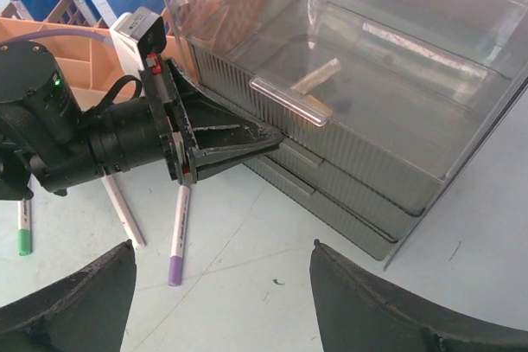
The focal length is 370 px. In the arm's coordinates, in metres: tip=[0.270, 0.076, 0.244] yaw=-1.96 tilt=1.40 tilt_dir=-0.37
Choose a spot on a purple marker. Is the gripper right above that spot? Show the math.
Purple marker: at (183, 195)
Where the gripper would land: (255, 344)
Error right in the picture ≈ -0.076 m
Error up in the picture ≈ 0.164 m
Picture right, in the arm's axes = (cos(yaw), sin(yaw)) = (cos(-1.96), sin(-1.96)) = (-0.379, -0.925)
Picture up, in the arm's axes = (-sin(yaw), cos(yaw)) = (0.925, -0.379)
Move = error right × picture right + error up × picture up = -0.076 × (-0.379, -0.925) + 0.164 × (0.925, -0.379) = (0.181, 0.008) m
New position = tip + move = (0.270, 0.076) + (0.181, 0.008) = (0.451, 0.084) m
Length of the move = √(0.181² + 0.008²) = 0.181 m
Lined up (within 0.02 m)? 0.181 ≥ 0.02, so no
